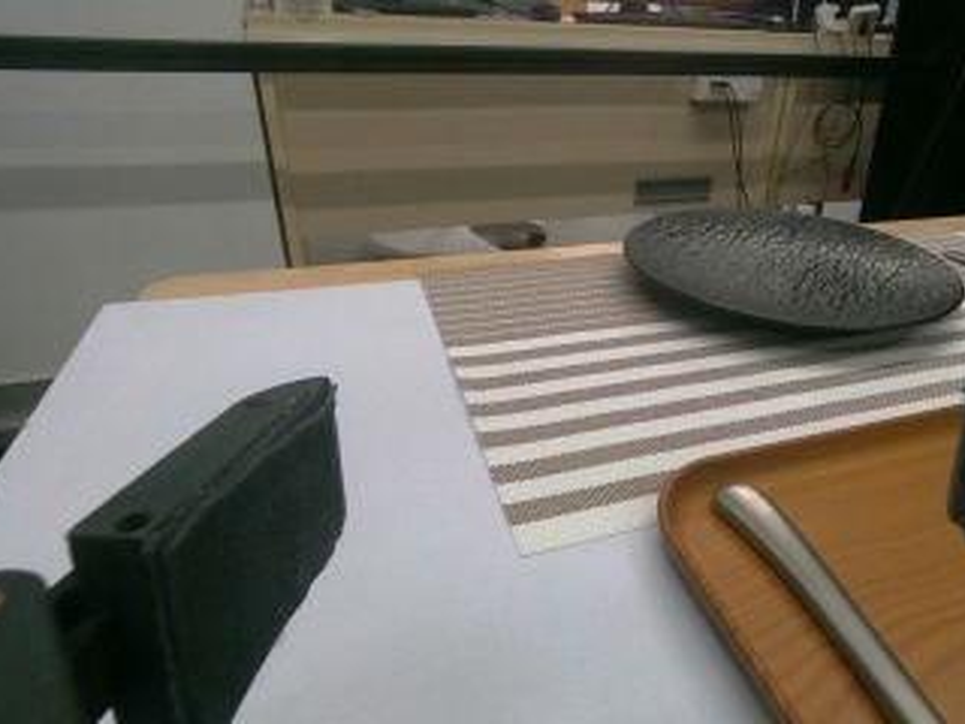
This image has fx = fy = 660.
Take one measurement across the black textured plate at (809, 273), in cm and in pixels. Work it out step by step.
Physical size: about 20.0 cm
Edge pixels: (629, 236), (960, 302)
Apparent size = sqrt((960 - 629)^2 + (302 - 236)^2) = 338 px
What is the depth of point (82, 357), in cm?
31.4
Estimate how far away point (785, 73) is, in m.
1.228
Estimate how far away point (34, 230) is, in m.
1.149
